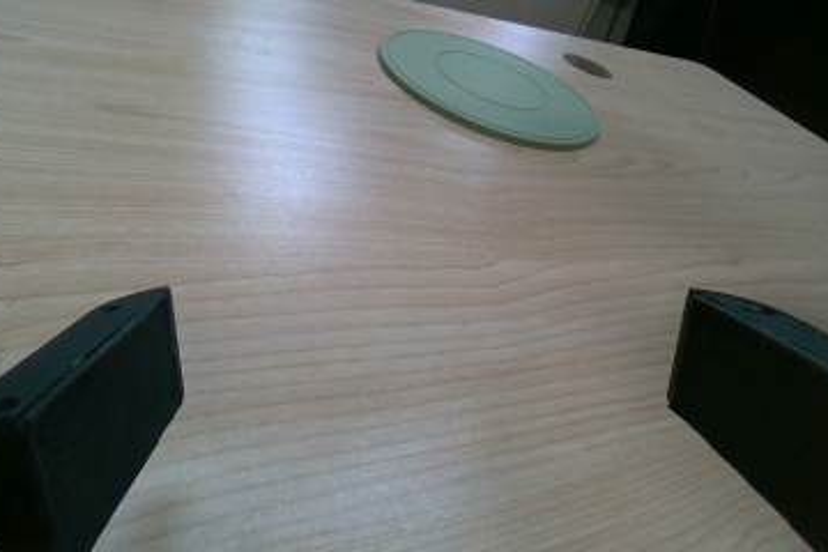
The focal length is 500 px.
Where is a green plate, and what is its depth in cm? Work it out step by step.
Location: (488, 88)
Endpoints: (380, 46), (596, 132)
Apparent span = √((596 - 380)² + (132 - 46)²) = 232 px
True span ≈ 15.3 cm
Distance from the camera = focal length · true span / apparent span = 500 · 15.3 / 232 = 33.0 cm
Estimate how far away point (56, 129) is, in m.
0.188
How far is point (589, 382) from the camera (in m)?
0.170
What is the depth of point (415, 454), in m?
0.134
